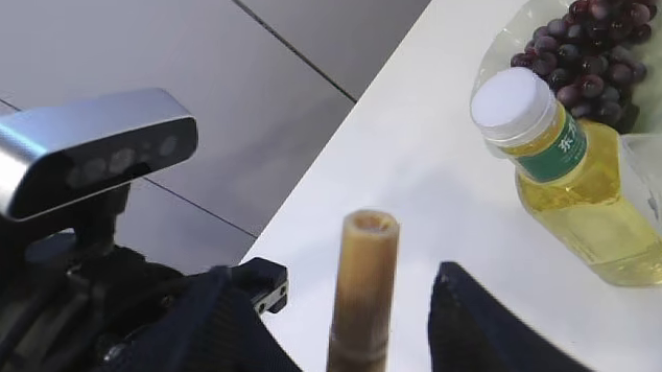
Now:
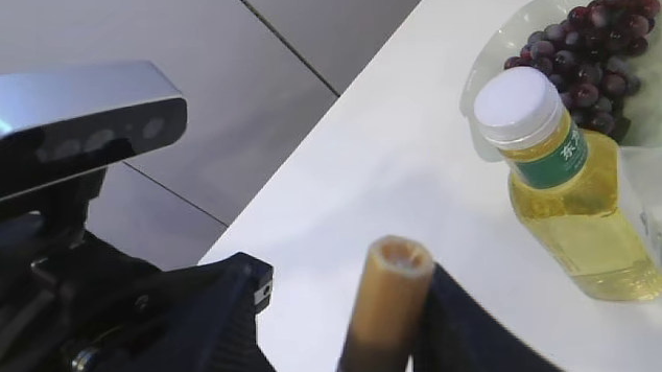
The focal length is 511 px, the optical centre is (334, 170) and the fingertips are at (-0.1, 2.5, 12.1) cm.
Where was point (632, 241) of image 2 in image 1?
[641, 227]
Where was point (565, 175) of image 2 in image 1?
[565, 167]
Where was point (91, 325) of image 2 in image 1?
[120, 322]
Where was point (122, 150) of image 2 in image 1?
[142, 167]
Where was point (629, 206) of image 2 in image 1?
[633, 193]
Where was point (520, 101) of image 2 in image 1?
[514, 101]
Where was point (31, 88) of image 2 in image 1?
[59, 117]
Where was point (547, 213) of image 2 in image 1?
[554, 205]
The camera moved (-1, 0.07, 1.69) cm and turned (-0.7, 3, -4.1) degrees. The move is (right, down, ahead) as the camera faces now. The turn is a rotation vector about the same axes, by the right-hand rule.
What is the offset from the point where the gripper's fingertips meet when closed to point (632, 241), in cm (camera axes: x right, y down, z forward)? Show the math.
Match in image 1: (641, 227)
Lens distortion: small
With the camera's turn undone = (641, 227) rotated by (0.7, -3, 4.1) degrees = (601, 239)
Parallax in x = 601 − 632 = -31 px
Pixels from centre = 601 − 334 = 267 px
Depth = (focal length × move right − pixels from centre × move ahead) ÷ parallax = (511 × (-1) − 267 × 1.69) ÷ (-31) = (-511 − 451.23) ÷ (-31) = -962.23 ÷ (-31) = 31.0 cm
Right of the camera ≈ 17.9 cm
Down from the camera ≈ 4.3 cm
Offset = (right, down, depth) − fingertips = (17.9, 4.3, 31.0) − (-0.1, 2.5, 12.1) = (18.0, 1.8, 18.9) cm
Would the fingertips close on that exact spot? no
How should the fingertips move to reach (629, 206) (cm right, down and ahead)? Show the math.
Match in image 1: (633, 193)
Lens distortion: small
With the camera's turn undone = (633, 193) rotated by (0.7, -3, 4.1) degrees = (596, 206)
Parallax in x = 596 − 629 = -33 px
Pixels from centre = 596 − 334 = 262 px
Depth = (focal length × move right − pixels from centre × move ahead) ÷ parallax = (511 × (-1) − 262 × 1.69) ÷ (-33) = (-511 − 442.78) ÷ (-33) = -953.78 ÷ (-33) = 28.9 cm
Right of the camera ≈ 16.5 cm
Down from the camera ≈ 2.0 cm
Offset = (right, down, depth) − fingertips = (16.5, 2.0, 28.9) − (-0.1, 2.5, 12.1) = (16.6, -0.5, 16.8) cm
Would the fingertips close on that exact spot? no
